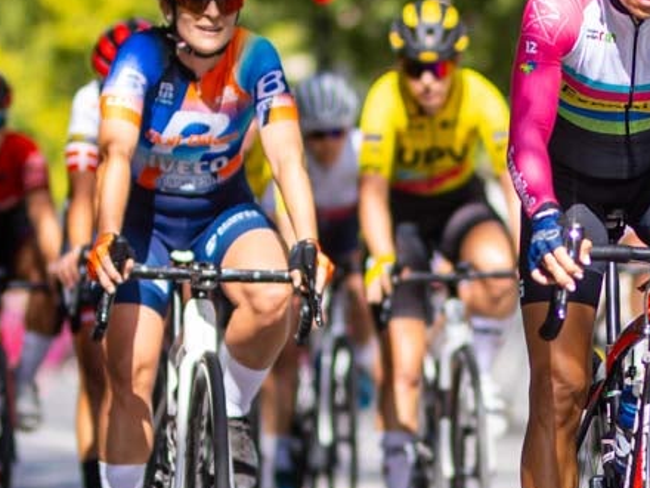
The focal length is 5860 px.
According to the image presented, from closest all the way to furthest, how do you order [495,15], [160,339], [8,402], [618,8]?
[618,8]
[160,339]
[8,402]
[495,15]

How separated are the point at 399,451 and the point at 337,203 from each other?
12.1ft

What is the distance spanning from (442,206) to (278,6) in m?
41.7

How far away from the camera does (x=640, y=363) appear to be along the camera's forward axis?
47.0ft

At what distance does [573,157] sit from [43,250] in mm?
11975

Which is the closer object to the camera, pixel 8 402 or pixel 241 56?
pixel 241 56

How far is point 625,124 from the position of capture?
1521 cm

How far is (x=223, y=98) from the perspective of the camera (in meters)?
18.5

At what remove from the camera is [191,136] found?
728 inches

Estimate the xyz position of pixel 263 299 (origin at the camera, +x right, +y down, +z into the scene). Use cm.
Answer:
(-19, 17, 1815)

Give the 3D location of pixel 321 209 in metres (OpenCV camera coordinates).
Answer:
(-0.02, -0.16, 27.86)

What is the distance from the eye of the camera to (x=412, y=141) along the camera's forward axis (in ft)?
80.2

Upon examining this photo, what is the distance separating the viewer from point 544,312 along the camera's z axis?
15.0 metres

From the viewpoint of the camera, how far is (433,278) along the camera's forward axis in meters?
23.8

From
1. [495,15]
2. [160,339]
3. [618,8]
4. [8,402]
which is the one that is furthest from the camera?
[495,15]

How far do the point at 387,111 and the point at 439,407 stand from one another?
1280 mm

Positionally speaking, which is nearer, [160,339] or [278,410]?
[160,339]

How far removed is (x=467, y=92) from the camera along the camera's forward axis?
2456 centimetres

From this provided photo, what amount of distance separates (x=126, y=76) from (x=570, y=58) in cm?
329

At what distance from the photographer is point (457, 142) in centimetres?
2445

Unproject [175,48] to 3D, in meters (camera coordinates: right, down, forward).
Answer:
(-0.47, -0.61, 18.36)

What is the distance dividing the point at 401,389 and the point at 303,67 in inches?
1916

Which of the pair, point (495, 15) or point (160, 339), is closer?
point (160, 339)
